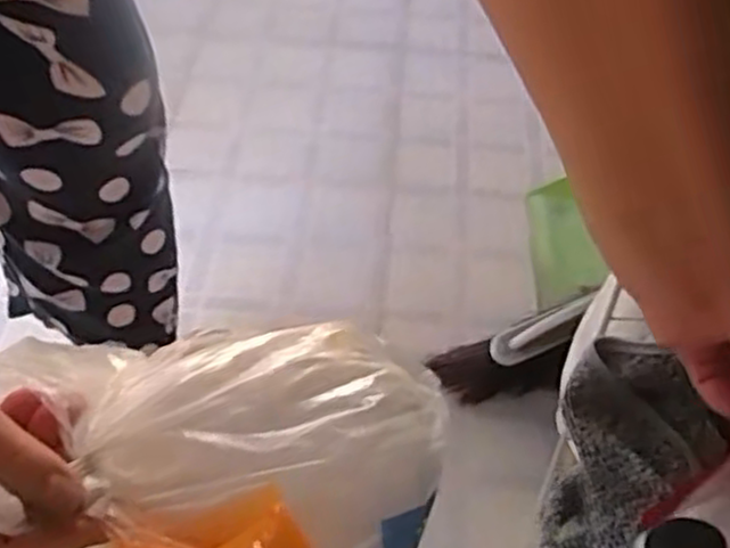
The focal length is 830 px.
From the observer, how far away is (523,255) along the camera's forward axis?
1.00 metres

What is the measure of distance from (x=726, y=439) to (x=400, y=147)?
30.61 inches

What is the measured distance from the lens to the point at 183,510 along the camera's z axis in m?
0.28

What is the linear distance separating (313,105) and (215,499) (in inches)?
38.74

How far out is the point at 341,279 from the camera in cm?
101.2

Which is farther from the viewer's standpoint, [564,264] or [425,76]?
[425,76]

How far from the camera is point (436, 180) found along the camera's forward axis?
1099 mm

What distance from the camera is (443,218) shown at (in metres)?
1.06

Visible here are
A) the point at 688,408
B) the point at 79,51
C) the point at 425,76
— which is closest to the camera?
the point at 688,408

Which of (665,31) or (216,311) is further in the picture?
(216,311)

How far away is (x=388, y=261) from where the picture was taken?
1.02 meters

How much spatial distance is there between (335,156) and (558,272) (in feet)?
1.16

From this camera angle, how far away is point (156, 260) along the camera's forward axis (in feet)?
2.15

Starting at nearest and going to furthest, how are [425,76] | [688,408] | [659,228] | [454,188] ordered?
[659,228]
[688,408]
[454,188]
[425,76]

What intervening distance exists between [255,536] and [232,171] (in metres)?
0.96

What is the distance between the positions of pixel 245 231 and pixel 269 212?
0.147 ft

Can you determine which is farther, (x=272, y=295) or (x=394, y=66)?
(x=394, y=66)

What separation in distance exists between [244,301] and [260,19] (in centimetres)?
56.8

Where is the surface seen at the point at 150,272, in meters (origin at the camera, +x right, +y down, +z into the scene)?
(-0.164, 0.000, 0.654)

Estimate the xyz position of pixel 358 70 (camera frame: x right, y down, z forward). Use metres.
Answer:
(-0.008, -0.302, 1.256)

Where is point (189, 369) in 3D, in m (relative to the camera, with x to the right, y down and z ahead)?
(-0.065, 0.036, 0.313)

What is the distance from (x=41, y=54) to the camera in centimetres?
47.3

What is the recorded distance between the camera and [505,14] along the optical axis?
0.26 metres
